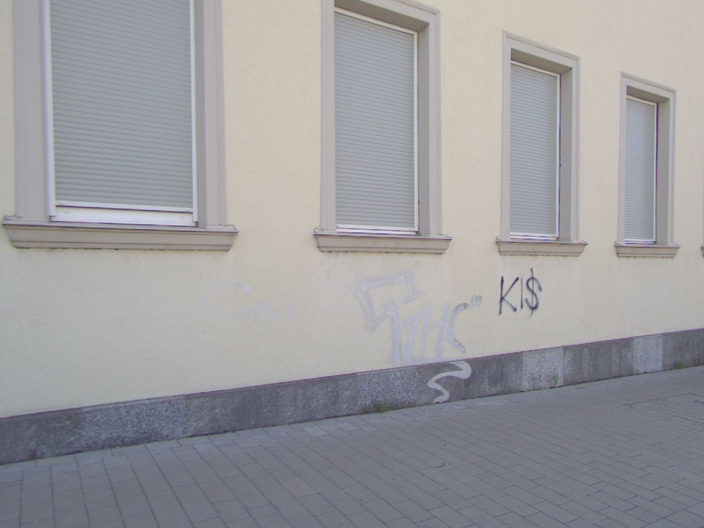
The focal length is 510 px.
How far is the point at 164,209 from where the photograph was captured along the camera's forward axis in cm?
420

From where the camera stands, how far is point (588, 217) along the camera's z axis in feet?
22.8

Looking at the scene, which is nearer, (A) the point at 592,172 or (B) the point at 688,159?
(A) the point at 592,172

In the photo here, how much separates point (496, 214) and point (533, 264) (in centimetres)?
89

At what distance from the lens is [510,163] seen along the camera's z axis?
21.0ft

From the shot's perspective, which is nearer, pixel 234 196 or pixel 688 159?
pixel 234 196

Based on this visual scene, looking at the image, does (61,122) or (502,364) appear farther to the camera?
(502,364)

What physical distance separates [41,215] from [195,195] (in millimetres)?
1131

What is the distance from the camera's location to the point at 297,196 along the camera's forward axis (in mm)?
4630

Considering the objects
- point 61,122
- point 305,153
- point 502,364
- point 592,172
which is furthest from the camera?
point 592,172

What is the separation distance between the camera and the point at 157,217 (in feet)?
13.7

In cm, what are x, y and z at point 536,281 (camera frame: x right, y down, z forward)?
(229, 22, 636)

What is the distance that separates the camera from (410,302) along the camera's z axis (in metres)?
5.31

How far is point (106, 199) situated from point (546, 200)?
17.5ft

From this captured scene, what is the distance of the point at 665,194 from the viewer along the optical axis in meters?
8.05

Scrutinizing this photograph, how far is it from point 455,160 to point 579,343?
3.08 m

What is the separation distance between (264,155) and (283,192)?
0.34 metres

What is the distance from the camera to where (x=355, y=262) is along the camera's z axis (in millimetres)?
4954

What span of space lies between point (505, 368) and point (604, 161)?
10.6 ft

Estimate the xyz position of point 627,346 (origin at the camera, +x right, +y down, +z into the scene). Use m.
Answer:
(4.01, 1.16, 7.40)

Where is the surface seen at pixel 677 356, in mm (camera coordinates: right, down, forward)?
(5233, 1435, 8176)

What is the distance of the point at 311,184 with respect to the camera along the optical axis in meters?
4.69

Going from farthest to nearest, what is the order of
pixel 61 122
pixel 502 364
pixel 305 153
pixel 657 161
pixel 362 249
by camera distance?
pixel 657 161
pixel 502 364
pixel 362 249
pixel 305 153
pixel 61 122
